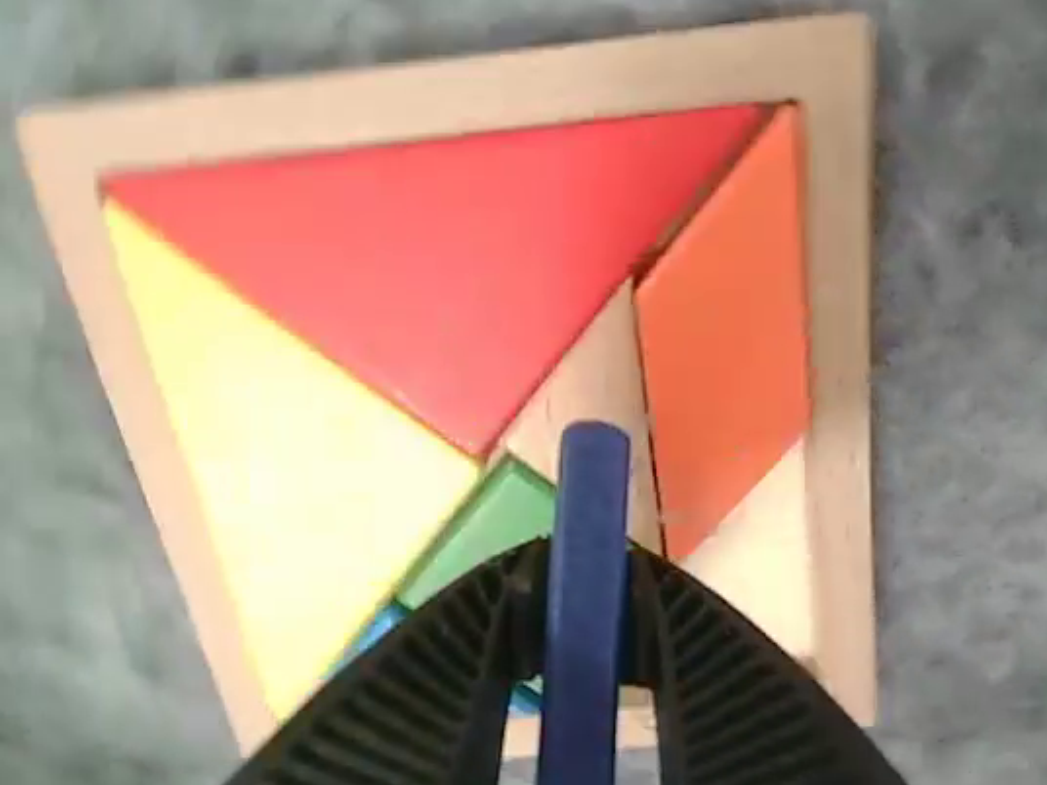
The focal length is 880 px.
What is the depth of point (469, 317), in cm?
13.9
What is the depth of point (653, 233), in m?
0.132
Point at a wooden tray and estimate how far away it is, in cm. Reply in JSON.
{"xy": [842, 256], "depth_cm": 13.3}
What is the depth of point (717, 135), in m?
0.126
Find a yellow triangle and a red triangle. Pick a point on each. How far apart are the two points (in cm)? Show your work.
Yellow triangle: at (276, 467), depth ≈ 15.1 cm
Red triangle: at (450, 256), depth ≈ 13.5 cm
Difference in the image plane ≈ 4.6 cm
Depth difference = 15.1 − 13.5 = 1.6 cm
Straight-line distance = √(difference in the image plane² + depth difference²) = √(4.6² + 1.6²) = 4.9 cm
